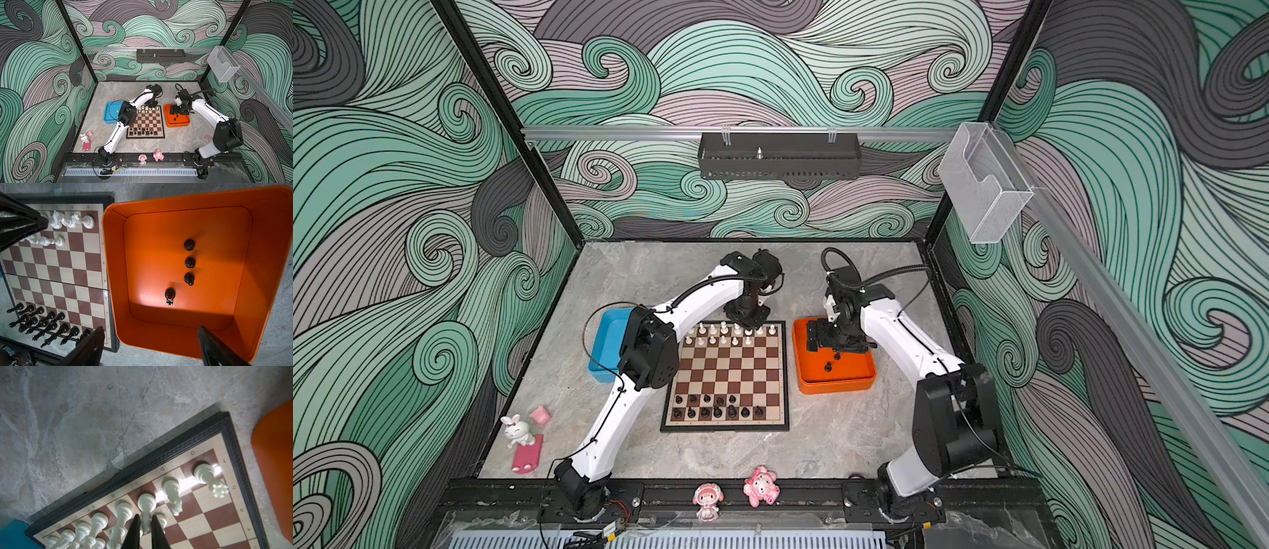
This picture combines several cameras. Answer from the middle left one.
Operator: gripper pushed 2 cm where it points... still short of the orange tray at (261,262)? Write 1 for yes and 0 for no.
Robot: 1
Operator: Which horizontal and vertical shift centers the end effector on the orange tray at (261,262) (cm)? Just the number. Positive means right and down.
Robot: (12.7, -4.5)
